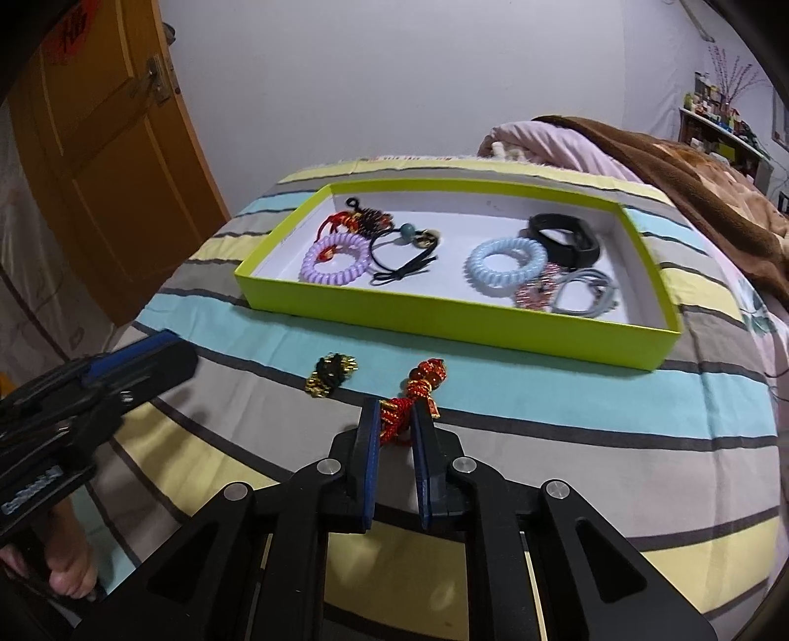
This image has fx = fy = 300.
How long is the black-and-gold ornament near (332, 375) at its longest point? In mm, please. 31 mm
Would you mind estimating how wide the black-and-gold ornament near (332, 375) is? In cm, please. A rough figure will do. 2 cm
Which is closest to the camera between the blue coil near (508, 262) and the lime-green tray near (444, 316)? The lime-green tray
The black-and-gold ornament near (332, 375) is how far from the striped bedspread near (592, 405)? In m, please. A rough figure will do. 0.13 m
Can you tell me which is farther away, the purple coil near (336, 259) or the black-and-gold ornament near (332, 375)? The purple coil
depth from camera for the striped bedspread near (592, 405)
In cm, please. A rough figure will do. 12 cm
